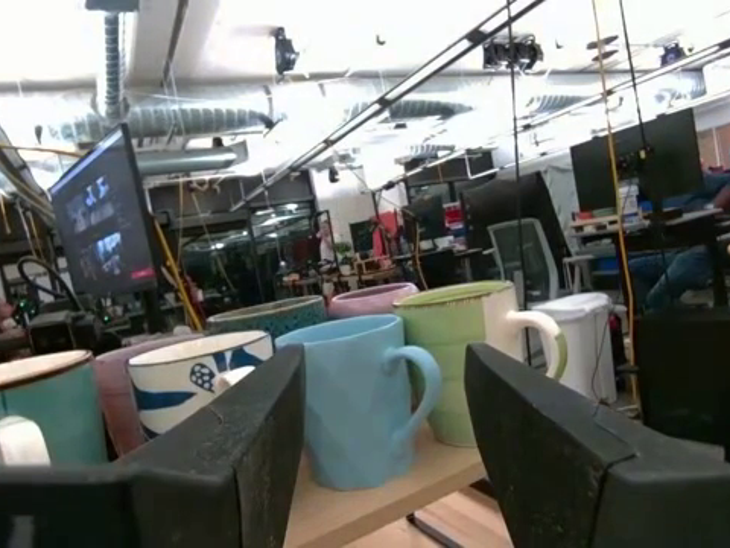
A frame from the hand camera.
Q: Please report the distance between the lens and the point at (584, 320). Tell me briefly.
A: 2.54 meters from the camera.
Q: What's the z-distance of the point at (327, 515) from the camera? Tell me briefly.
A: The camera is 0.29 meters from the point at (327, 515).
Q: Which of the point at (729, 86) and the point at (659, 258) is at the front, depth-wise? Tell me briefly.
A: That would be the point at (659, 258).
Q: Between the point at (37, 137) and the point at (727, 379), which is at greater depth? Tell me briefly.
A: The point at (37, 137) is further.
Q: Please report the distance between the lens and the point at (292, 509). Tell me briefly.
A: It's about 0.30 meters away.
